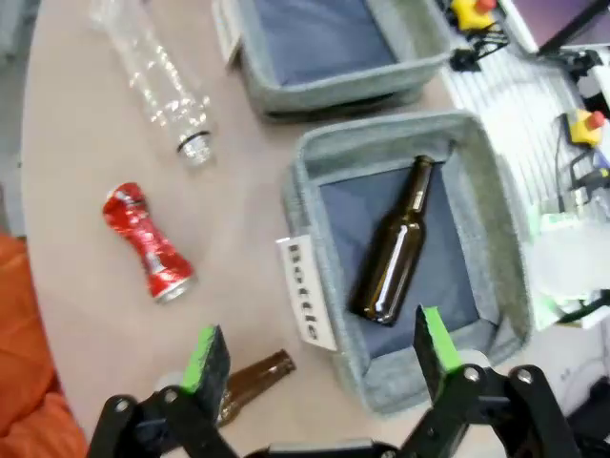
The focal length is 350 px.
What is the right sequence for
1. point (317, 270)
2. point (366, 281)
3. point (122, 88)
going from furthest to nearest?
point (122, 88)
point (366, 281)
point (317, 270)

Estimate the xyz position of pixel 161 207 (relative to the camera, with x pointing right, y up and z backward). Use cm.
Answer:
(-16.0, 3.0, -36.3)

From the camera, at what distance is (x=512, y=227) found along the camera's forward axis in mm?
331

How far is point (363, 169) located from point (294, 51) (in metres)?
0.18

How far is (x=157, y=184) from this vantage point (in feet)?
1.20

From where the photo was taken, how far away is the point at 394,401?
31.9 cm

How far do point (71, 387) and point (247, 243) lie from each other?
28.7 centimetres

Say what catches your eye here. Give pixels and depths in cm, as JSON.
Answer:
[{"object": "red can", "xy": [147, 244], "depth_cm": 31.5}]

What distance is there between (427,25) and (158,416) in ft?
1.42

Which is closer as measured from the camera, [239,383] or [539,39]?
[239,383]

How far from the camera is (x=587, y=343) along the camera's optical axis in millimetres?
646

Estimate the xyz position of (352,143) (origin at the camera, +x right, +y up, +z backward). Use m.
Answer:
(0.048, 0.092, -0.342)

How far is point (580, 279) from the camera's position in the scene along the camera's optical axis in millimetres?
522

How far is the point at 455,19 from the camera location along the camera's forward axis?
592mm

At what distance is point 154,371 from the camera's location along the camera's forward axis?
34.0 cm

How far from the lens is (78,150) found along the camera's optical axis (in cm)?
35.8

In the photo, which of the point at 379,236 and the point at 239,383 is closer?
the point at 239,383

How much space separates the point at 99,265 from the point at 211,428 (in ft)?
1.11
